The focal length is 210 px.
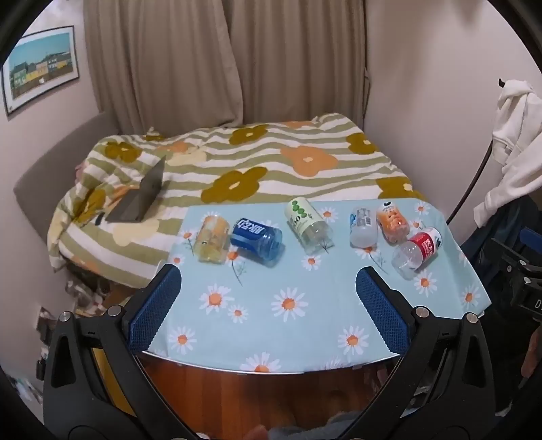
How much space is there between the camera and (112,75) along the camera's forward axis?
1047 mm

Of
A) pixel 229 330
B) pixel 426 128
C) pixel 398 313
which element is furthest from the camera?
pixel 426 128

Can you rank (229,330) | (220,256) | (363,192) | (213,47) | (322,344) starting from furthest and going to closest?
1. (213,47)
2. (363,192)
3. (220,256)
4. (229,330)
5. (322,344)

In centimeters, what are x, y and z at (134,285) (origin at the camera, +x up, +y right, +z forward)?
(-34.7, -59.9, 73.9)

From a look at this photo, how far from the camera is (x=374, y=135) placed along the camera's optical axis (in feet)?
4.48

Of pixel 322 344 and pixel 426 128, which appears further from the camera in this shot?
pixel 426 128

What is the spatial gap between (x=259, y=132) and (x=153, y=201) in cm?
76.7

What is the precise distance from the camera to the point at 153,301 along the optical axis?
2.85 inches

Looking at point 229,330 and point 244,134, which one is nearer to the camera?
point 229,330

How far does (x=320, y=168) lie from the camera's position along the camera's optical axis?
989mm

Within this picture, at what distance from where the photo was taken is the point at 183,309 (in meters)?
0.33

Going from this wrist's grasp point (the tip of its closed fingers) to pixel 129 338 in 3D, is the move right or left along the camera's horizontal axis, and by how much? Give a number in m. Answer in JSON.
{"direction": "left", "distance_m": 0.051}

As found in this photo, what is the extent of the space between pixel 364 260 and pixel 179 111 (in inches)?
65.03

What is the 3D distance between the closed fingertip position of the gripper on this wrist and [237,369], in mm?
254

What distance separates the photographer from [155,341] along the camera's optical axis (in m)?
0.27

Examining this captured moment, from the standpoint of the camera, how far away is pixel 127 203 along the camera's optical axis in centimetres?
87.6

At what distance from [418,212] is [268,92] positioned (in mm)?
1375

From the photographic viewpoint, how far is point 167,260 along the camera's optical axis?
1.367ft

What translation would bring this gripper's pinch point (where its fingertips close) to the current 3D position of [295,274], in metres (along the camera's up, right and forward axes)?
(-0.094, 0.051, 0.255)

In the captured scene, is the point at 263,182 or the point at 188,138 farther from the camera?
the point at 188,138

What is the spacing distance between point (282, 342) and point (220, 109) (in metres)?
1.54

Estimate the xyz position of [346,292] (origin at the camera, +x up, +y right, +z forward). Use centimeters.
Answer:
(-15.7, 14.2, 34.5)

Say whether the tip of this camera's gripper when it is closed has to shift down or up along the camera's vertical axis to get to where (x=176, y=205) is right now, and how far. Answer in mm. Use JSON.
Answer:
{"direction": "up", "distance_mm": 44}

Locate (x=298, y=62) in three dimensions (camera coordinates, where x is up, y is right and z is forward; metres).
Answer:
(1.073, 0.215, 1.265)

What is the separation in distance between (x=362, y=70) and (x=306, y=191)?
1.15m

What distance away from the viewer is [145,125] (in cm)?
148.9

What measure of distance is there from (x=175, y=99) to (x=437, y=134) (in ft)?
5.79
